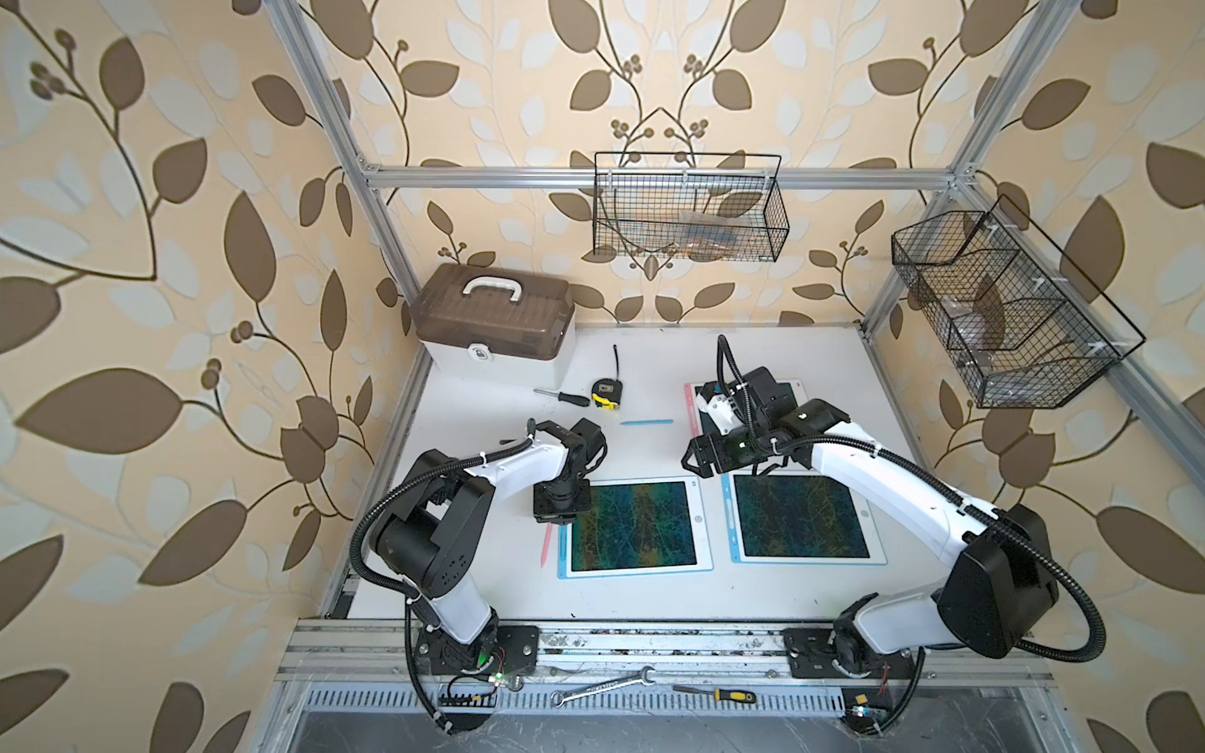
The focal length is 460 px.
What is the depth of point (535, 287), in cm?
101.7
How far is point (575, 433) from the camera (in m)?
0.773
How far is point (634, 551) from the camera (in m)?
0.864
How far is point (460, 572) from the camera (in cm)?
49.5
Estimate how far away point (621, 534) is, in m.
0.886
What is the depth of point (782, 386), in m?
1.101
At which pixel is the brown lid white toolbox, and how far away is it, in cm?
(515, 327), 94.5 cm
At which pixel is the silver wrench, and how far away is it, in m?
(606, 688), 0.723 m
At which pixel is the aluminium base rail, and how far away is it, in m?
(579, 669), 0.746 m
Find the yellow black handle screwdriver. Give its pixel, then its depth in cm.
(720, 694), 71.2 cm
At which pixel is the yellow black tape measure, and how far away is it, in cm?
(607, 394), 106.7 cm
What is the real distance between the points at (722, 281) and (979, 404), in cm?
61.9
